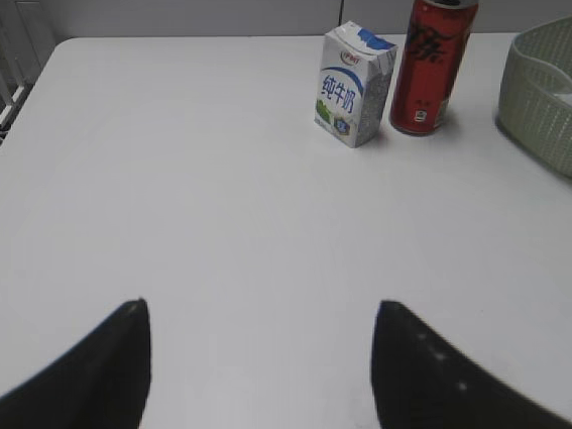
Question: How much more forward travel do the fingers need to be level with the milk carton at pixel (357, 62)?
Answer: ~35.8 cm

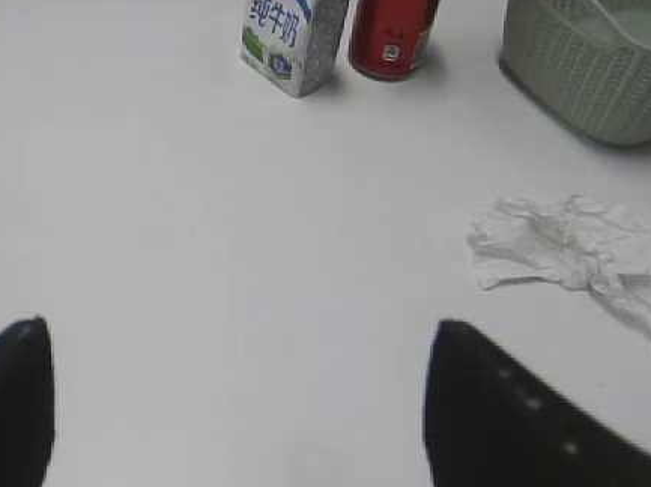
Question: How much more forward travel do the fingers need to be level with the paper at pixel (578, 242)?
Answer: ~28.4 cm

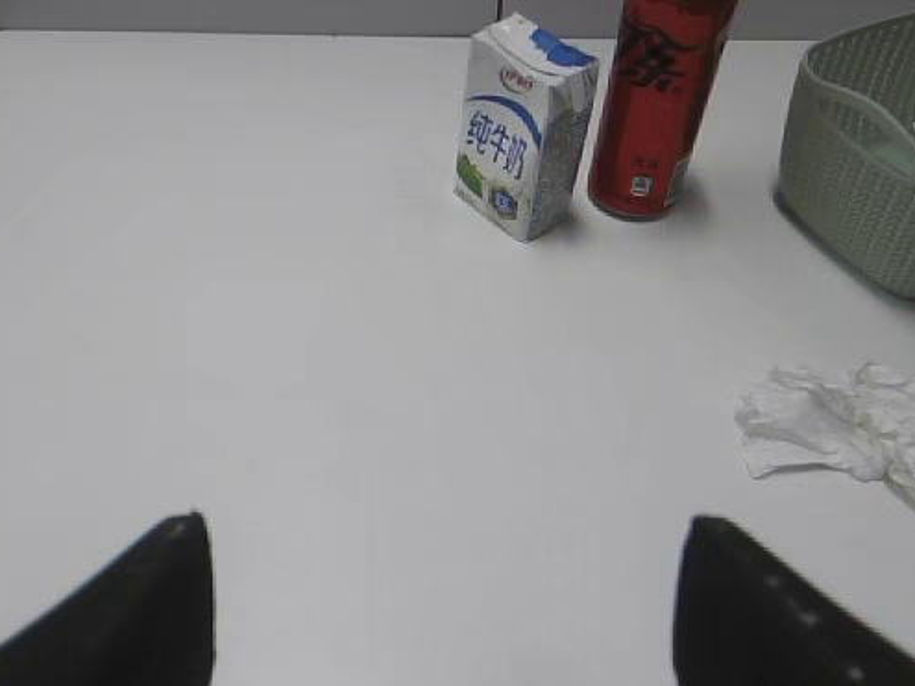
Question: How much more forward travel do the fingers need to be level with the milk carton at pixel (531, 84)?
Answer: ~36.1 cm

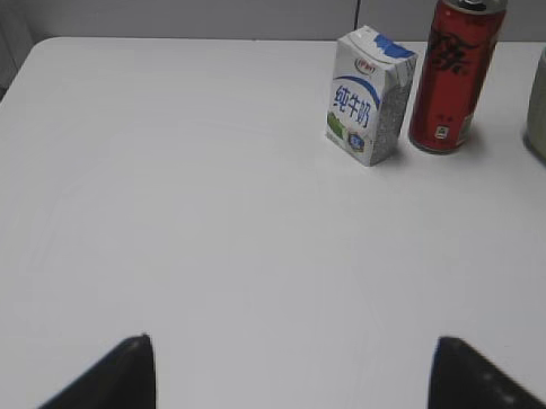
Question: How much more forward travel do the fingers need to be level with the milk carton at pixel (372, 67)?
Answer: ~36.0 cm

